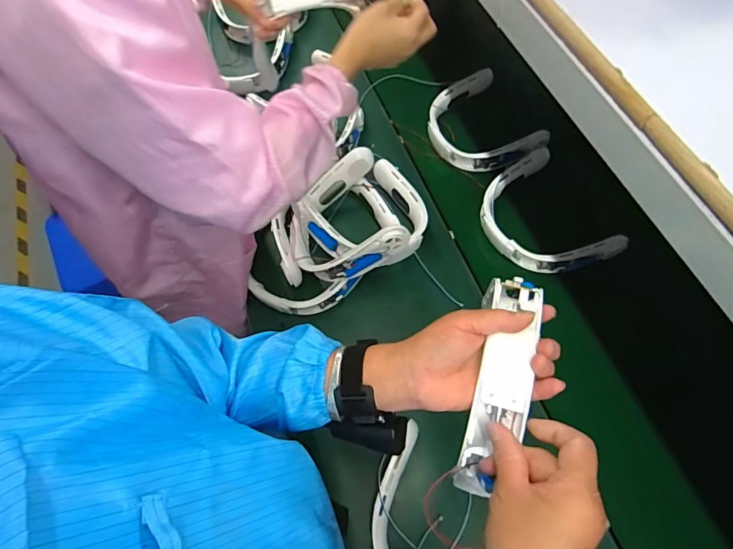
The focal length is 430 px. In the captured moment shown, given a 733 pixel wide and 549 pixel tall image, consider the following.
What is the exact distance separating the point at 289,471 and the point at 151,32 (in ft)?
1.186

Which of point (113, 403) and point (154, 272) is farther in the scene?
point (154, 272)

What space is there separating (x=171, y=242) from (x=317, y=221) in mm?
231

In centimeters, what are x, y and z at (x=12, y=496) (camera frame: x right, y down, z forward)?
(-13.6, 8.5, 16.4)

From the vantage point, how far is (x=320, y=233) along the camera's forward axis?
74.0cm

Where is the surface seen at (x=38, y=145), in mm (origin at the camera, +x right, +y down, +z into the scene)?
(-310, -122, 404)

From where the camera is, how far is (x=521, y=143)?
2.726 ft

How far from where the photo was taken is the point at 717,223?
0.916 ft

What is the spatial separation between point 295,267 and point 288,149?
27.0 cm

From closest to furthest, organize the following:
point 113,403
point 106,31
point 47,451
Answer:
point 47,451, point 113,403, point 106,31

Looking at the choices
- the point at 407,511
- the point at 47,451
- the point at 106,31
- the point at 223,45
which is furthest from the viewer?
the point at 223,45

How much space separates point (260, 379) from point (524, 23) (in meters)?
0.432

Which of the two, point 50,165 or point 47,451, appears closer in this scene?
point 47,451

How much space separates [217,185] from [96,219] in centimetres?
18.9

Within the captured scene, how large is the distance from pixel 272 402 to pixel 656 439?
68.6 cm

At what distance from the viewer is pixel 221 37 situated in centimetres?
105.9

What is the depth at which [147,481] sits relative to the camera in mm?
225

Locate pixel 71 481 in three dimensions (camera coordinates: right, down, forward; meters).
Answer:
(-0.134, 0.094, 0.194)

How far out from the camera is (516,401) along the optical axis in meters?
0.343

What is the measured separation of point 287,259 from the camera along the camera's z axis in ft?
2.429

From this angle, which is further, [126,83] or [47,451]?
[126,83]

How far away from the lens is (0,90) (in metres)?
0.354

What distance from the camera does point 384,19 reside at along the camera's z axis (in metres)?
0.529
